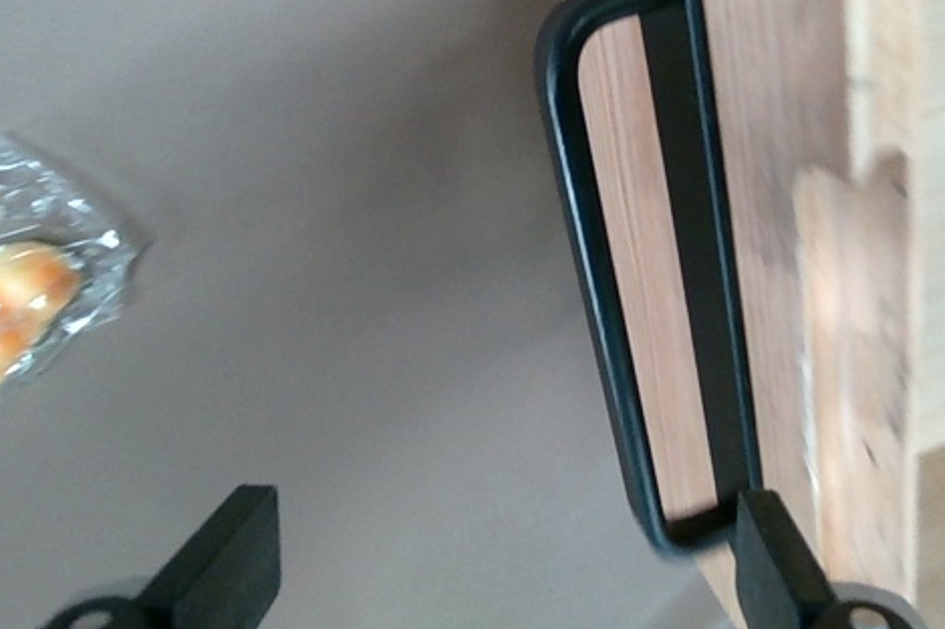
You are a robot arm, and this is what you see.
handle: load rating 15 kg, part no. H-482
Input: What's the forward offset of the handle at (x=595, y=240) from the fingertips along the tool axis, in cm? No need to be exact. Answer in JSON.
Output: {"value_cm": 5}
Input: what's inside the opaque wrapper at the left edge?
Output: The wrapper is actually see-through, and there's a golden-orange, bread-like item in it.
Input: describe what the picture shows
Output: A close view of a grey surface with a black handle on a wooden piece at right, a plastic-wrapped golden-orange item at the left edge, and two dark gripper fingers at the bottom.
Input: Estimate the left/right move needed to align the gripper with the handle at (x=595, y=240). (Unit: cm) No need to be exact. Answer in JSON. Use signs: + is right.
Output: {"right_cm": 2}
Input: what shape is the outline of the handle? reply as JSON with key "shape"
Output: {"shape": "rounded rectangle"}
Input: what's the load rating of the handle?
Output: The handle is rated for 15 kg.
